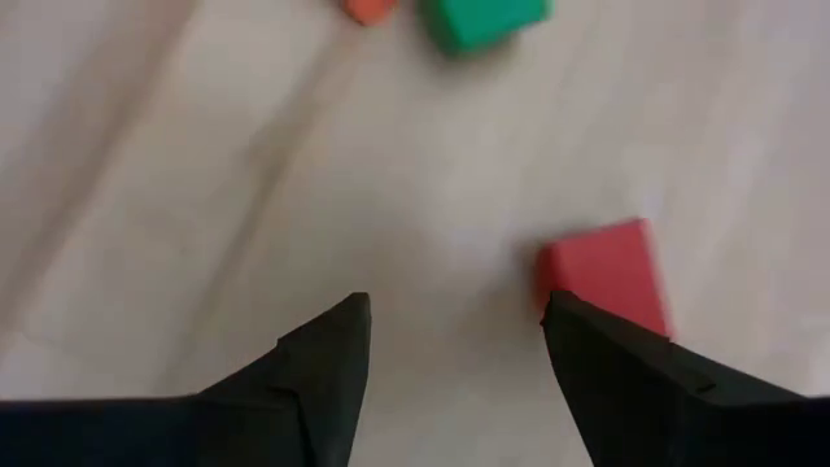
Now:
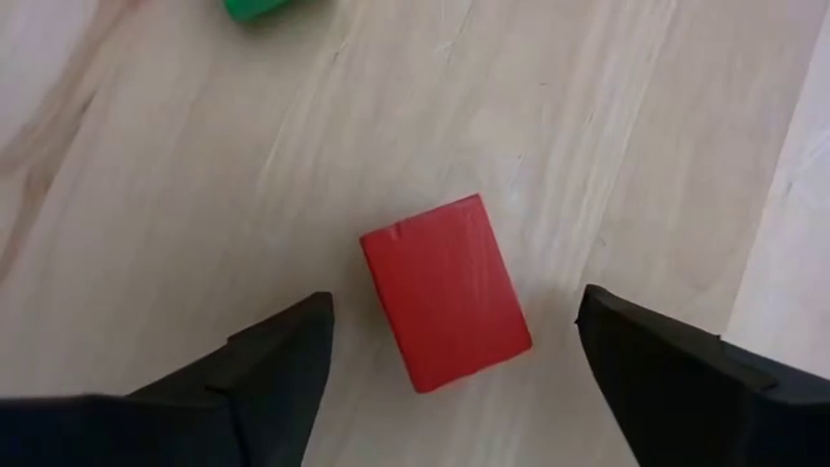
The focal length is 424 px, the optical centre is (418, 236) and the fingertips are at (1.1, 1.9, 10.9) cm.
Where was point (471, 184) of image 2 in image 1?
[623, 203]
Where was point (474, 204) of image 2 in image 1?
[632, 225]
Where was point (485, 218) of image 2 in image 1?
[643, 238]
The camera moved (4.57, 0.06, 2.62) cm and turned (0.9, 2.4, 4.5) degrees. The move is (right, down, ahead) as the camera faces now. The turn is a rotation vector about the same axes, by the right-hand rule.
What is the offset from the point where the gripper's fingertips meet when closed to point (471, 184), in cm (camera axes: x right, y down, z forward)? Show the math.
In image 1: (623, 203)
Lens distortion: small
Without the rotation = (623, 203) rotated by (-0.9, -2.4, -4.5) degrees = (598, 195)
Shift in x = 598 - 471 = 127 px
Pixels from centre = 598 - 418 = 180 px
Depth = (focal length · move right - pixels from centre · move ahead) / shift = (424 · 4.57 - 180 · 2.62) / 127 = (1937.68 - 471.6) / 127 = 1466.08 / 127 = 11.5 cm
Right of the camera = (x - centre x) · depth / focal length = (471 - 418) · 11.5 / 424 = 1.4 cm
Down from the camera = (y - centre y) · depth / focal length = (184 - 236) · 11.5 / 424 = -1.4 cm
Offset = (right, down, depth) - fingertips = (1.4, -1.4, 11.5) - (1.1, 1.9, 10.9) = (0.3, -3.3, 0.6) cm
Between the fingers? no
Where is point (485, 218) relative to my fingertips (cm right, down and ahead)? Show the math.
In image 1: (643, 238)
Lens distortion: small
Without the rotation = (643, 238) rotated by (-0.9, -2.4, -4.5) degrees = (620, 228)
Shift in x = 620 - 485 = 135 px
Pixels from centre = 620 - 418 = 202 px
Depth = (focal length · move right - pixels from centre · move ahead) / shift = (424 · 4.57 - 202 · 2.62) / 135 = (1937.68 - 529.24) / 135 = 1408.44 / 135 = 10.4 cm
Right of the camera = (x - centre x) · depth / focal length = (485 - 418) · 10.4 / 424 = 1.6 cm
Down from the camera = (y - centre y) · depth / focal length = (218 - 236) · 10.4 / 424 = -0.4 cm
Offset = (right, down, depth) - fingertips = (1.6, -0.4, 10.4) - (1.1, 1.9, 10.9) = (0.5, -2.3, -0.5) cm
Between the fingers? no
